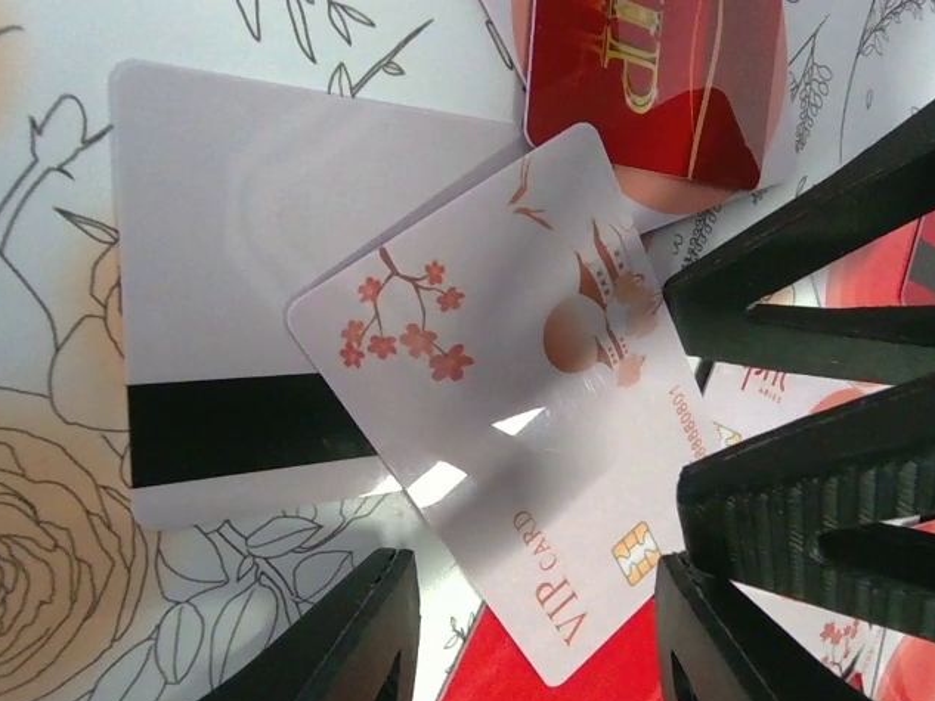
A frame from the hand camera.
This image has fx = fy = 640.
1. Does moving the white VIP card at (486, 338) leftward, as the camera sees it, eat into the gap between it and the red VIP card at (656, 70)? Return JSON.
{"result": "no"}
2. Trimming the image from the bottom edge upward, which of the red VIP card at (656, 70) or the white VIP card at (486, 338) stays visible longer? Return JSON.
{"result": "the red VIP card"}
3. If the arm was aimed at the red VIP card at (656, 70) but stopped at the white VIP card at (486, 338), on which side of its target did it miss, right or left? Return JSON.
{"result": "left"}
